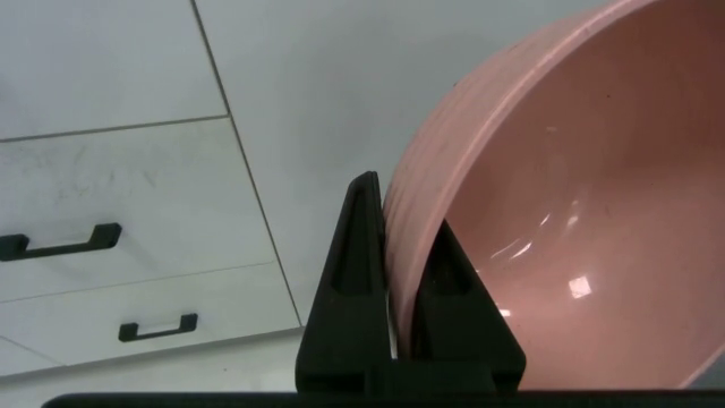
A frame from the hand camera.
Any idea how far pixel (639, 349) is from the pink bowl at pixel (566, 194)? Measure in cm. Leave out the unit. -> 7.2
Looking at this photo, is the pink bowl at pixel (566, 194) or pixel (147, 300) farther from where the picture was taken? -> pixel (147, 300)
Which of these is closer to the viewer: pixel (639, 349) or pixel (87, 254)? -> pixel (639, 349)
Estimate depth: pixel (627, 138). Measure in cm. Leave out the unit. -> 14.6
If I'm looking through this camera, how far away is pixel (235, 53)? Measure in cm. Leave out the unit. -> 20.7
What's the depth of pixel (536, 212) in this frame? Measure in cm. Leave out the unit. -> 16.2
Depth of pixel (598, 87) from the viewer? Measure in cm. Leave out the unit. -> 13.1
